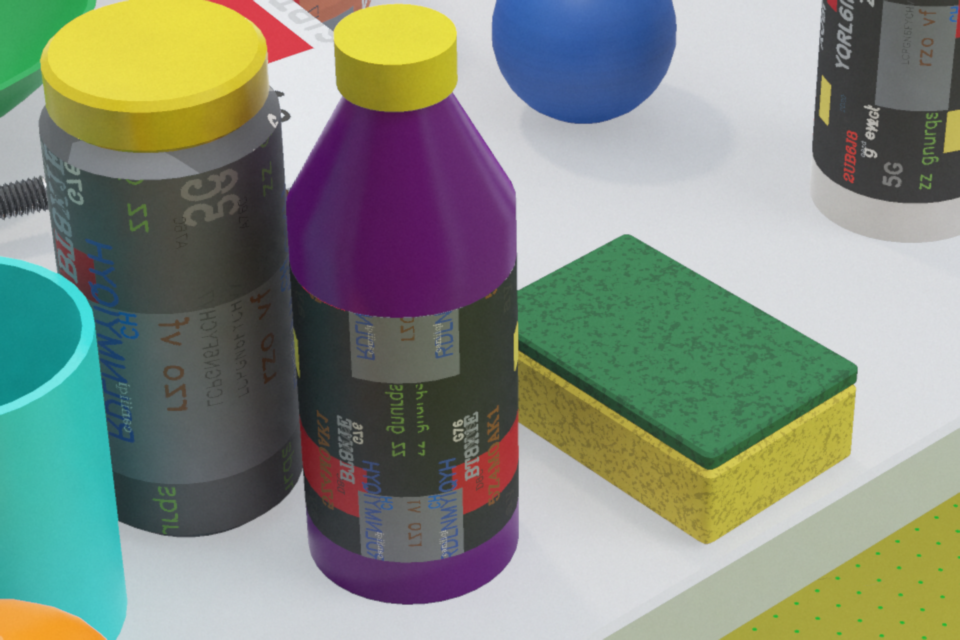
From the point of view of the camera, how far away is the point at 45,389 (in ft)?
2.12

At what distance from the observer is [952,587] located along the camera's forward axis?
1709 mm

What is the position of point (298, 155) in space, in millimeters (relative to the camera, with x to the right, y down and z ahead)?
(-51, -47, 760)

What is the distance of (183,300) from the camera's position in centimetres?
68.8

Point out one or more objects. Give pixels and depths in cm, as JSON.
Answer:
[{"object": "sponge", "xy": [678, 387], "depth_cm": 73.9}]

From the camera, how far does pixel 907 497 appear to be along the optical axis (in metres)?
0.78

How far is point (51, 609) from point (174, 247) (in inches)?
4.04

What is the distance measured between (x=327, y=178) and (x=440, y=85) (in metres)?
0.04

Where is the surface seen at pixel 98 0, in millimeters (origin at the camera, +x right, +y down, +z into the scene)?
(-141, -118, 993)

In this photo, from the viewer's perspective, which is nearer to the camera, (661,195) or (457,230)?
(457,230)

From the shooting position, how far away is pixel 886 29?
813 mm

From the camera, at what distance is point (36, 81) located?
0.88m

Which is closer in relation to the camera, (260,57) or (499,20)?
(260,57)

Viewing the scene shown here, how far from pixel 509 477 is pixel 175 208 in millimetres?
117

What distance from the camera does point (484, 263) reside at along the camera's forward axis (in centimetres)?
66.3

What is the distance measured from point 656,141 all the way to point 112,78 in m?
0.28

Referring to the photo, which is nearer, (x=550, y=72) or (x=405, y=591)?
(x=405, y=591)

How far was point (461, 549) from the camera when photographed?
710 millimetres
